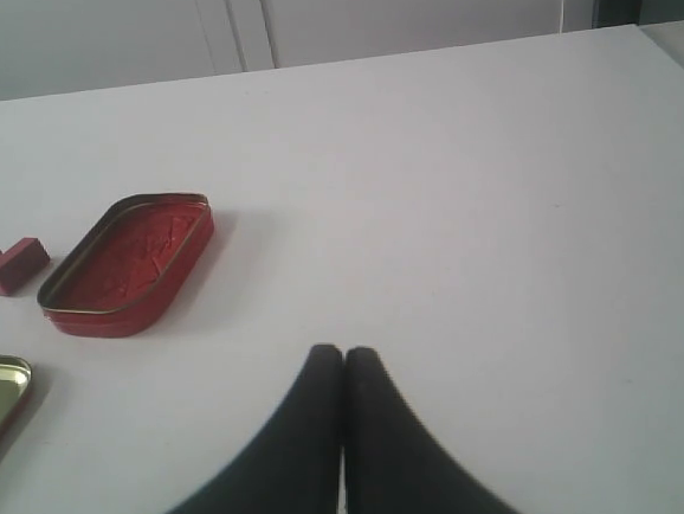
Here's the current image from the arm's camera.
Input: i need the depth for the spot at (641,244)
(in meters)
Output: 0.291
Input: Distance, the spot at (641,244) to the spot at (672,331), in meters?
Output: 0.058
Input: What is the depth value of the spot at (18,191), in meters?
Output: 0.441
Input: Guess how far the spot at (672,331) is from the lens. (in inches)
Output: 9.7
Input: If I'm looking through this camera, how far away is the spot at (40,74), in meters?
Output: 0.709
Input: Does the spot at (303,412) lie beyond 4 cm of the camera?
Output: Yep.
